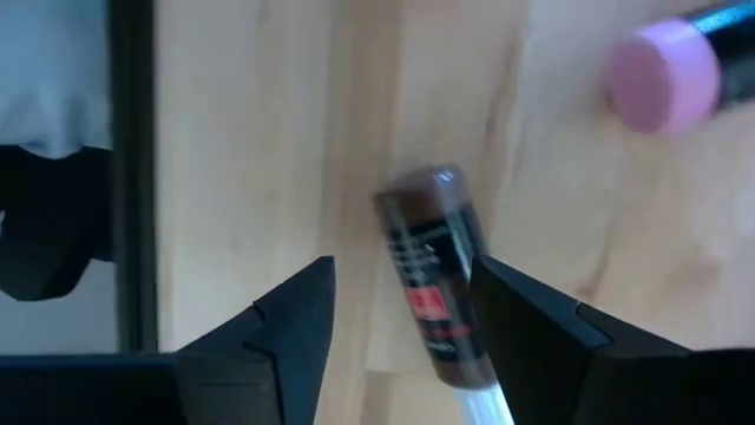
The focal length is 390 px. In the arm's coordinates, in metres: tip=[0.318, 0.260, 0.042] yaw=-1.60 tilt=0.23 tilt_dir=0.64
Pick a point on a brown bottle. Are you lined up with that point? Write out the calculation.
Brown bottle: pixel (422, 204)
Where the gripper would land: (415, 257)
Gap right in the image ≈ 0.003 m
Gap up in the image ≈ 0.017 m
Image right, in the arm's axes = (cos(yaw), sin(yaw)) = (cos(-1.60), sin(-1.60)) = (-0.029, -1.000)
Image up, in the arm's axes = (-sin(yaw), cos(yaw)) = (1.000, -0.029)
Move = gap right × image right + gap up × image up = 0.003 × (-0.029, -1.000) + 0.017 × (1.000, -0.029) = (0.017, -0.003) m
New position = tip + move = (0.318, 0.260) + (0.017, -0.003) = (0.335, 0.257) m
Length of the move = √(0.017² + (-0.003)²) = 0.017 m
Lined up (within 0.02 m)? 0.017 < 0.02, so yes
